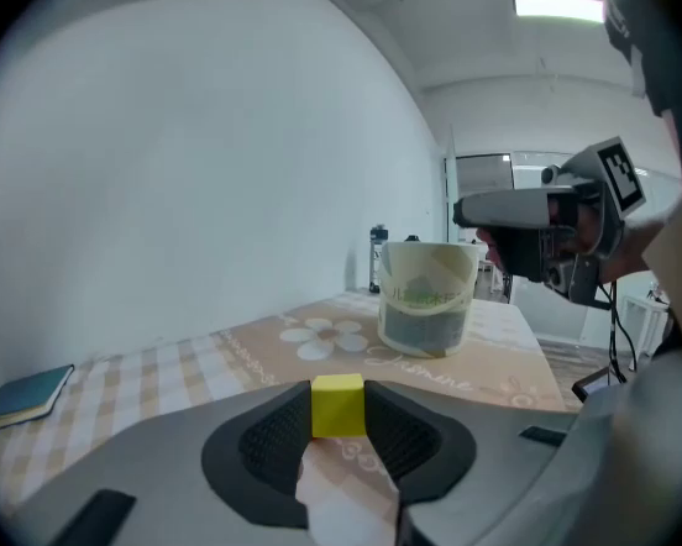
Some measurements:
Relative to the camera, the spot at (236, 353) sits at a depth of 11.4 inches.
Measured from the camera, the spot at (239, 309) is 16.4 inches away.
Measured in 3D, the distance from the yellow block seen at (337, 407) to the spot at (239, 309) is 16.1 inches.
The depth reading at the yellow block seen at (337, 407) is 3.7 inches.
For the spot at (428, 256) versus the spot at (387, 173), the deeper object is the spot at (387, 173).
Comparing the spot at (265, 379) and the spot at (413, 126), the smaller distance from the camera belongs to the spot at (265, 379).
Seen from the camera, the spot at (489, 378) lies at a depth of 8.0 inches.
